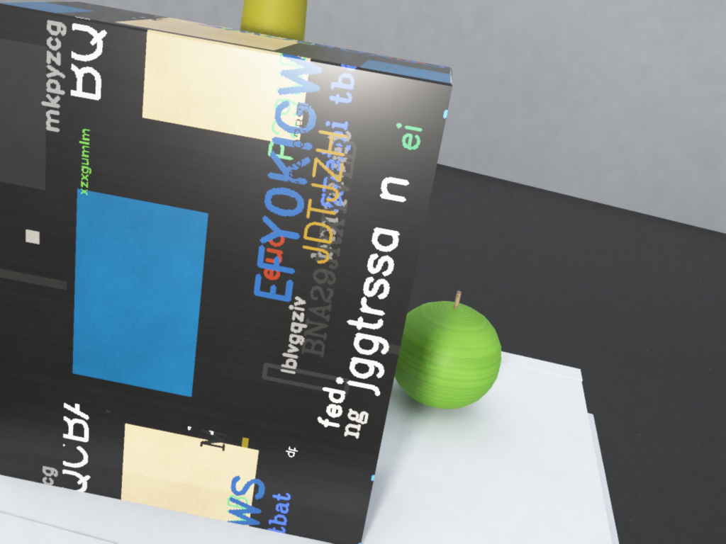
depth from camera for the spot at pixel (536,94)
I'd estimate 365.7 centimetres.
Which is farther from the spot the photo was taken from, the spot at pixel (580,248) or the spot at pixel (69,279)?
The spot at pixel (580,248) is more distant.
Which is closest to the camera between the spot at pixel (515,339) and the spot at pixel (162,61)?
The spot at pixel (162,61) is closest.
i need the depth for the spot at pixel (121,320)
Depth: 29.0 centimetres.
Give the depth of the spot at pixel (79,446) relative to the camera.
It's 31.3 centimetres away.
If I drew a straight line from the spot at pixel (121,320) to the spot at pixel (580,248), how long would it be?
~276.8 centimetres
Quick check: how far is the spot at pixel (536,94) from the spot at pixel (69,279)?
The distance is about 360.8 centimetres.
